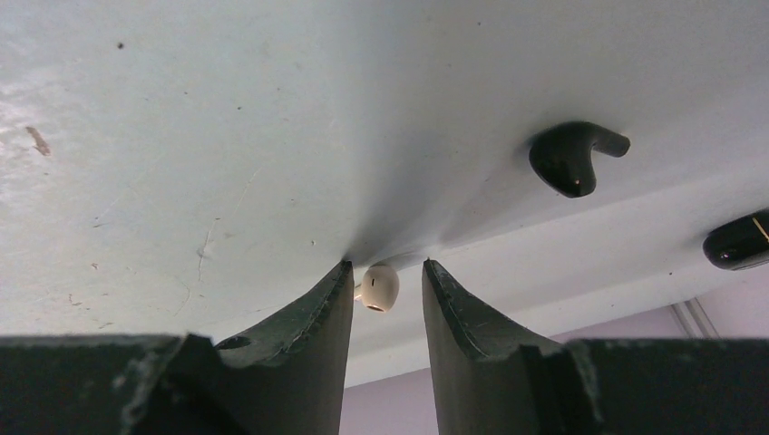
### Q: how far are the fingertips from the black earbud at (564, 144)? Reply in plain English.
Around 7.8 cm, I'd say.

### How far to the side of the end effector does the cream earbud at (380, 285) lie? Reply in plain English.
0.2 cm to the left or so.

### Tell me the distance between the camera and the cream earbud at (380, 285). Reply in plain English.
It's about 14.9 cm away.

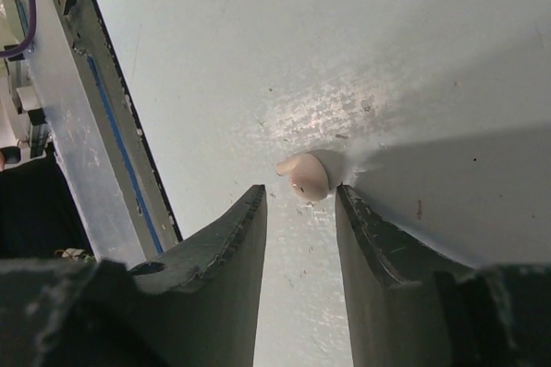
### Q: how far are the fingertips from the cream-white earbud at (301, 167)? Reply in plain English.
Around 1.4 cm, I'd say.

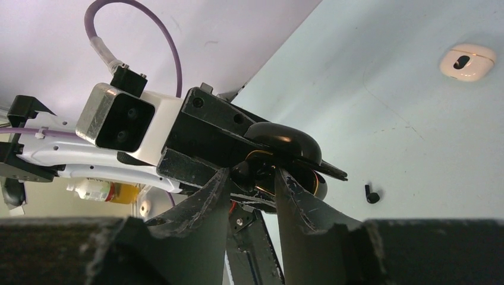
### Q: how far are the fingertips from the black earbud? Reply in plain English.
Around 29.1 cm, I'd say.

